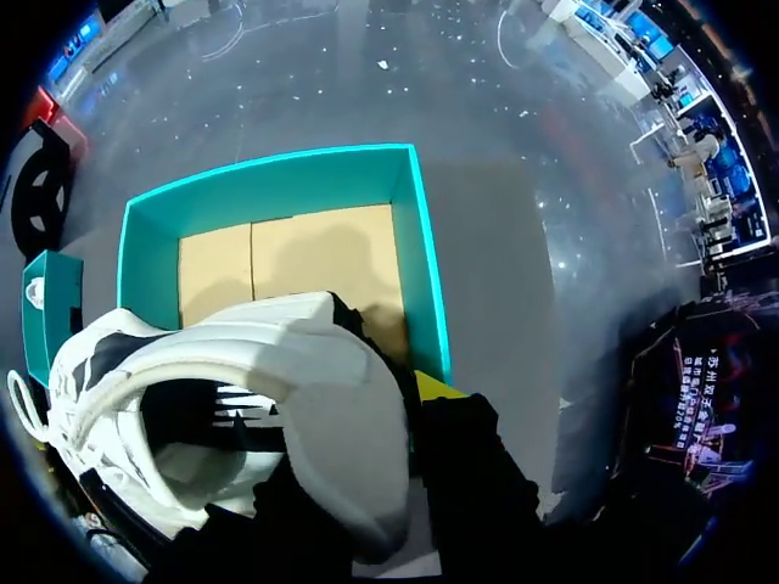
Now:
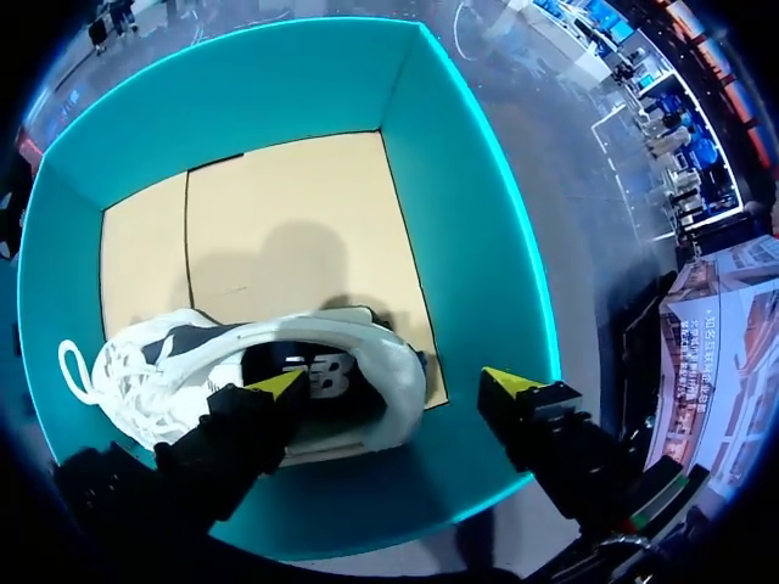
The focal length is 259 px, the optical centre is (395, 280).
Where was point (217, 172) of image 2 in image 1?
[273, 227]
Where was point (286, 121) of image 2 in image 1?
[322, 199]
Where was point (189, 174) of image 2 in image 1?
[252, 224]
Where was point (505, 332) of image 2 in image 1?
[433, 361]
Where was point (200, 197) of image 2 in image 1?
[262, 245]
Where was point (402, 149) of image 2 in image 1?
[400, 228]
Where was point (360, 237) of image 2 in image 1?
[370, 284]
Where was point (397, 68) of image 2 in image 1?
[397, 170]
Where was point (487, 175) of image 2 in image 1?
[428, 279]
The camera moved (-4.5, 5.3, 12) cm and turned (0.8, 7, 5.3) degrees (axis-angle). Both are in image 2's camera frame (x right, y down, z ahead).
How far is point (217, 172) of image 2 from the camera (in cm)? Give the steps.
Match in image 1: (273, 227)
Lens distortion: too large to triangulate
Depth by eye ≈ 19.5 cm
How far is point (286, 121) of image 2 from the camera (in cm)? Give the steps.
Match in image 1: (322, 199)
Lens distortion: too large to triangulate
Depth by eye ≈ 18.7 cm
